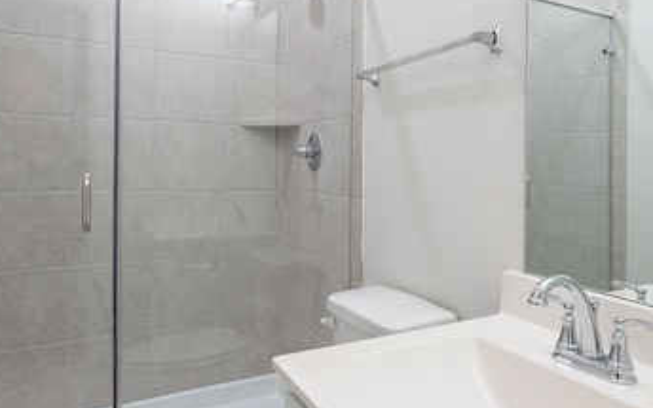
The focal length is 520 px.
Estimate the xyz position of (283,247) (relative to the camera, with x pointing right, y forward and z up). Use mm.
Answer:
(-151, 2152, -169)

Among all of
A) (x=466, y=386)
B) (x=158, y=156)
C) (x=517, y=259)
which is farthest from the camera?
(x=158, y=156)

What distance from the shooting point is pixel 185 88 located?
79.6 inches

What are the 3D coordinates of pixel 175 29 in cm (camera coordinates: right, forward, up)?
(-54, 198, 65)

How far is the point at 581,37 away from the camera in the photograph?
0.94 metres

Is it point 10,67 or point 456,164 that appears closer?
point 456,164

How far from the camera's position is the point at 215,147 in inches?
82.3

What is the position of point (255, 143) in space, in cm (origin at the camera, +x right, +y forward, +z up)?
(-26, 211, 25)

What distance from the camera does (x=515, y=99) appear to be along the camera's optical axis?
1.08 metres

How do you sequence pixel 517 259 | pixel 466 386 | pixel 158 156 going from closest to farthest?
pixel 466 386, pixel 517 259, pixel 158 156

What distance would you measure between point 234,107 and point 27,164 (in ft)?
2.48

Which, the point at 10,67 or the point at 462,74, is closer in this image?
the point at 462,74

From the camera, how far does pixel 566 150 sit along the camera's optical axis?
0.99m

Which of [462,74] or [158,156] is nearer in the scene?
[462,74]

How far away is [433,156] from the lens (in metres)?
1.36

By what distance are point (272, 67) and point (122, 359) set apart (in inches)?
46.6

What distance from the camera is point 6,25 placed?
6.60ft

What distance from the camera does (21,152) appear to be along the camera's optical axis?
208 centimetres

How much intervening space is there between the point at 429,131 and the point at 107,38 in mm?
1306

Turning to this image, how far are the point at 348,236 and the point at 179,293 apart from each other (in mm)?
691

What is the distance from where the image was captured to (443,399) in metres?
0.85

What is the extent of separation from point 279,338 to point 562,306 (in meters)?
1.47

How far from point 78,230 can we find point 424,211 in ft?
4.55
